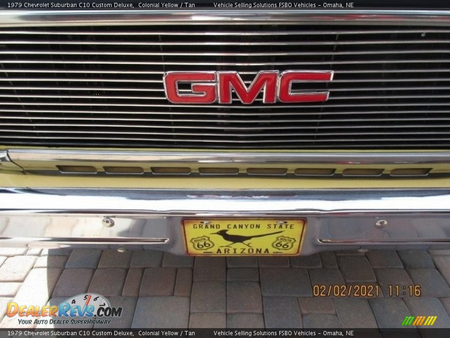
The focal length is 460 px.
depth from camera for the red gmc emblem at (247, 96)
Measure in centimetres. Around 107.0 cm.
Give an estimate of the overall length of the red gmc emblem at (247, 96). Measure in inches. Around 15.0 in.
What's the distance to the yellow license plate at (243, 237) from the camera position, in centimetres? Around 120.1 cm.
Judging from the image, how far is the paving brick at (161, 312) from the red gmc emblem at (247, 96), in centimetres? Around 78.6 cm.
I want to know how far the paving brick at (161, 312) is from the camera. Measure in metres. Around 1.474 m.
